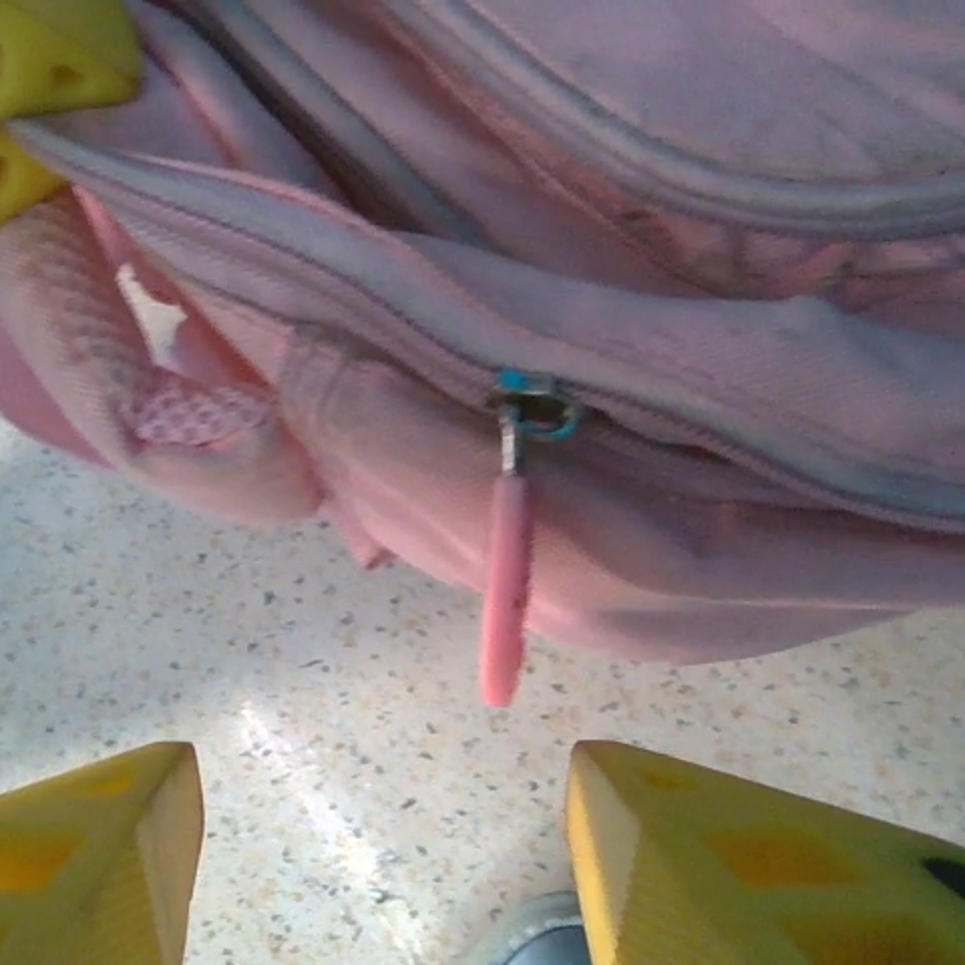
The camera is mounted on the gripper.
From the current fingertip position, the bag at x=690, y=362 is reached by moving 38 millimetres to the right, 43 millimetres up and 26 millimetres forward.
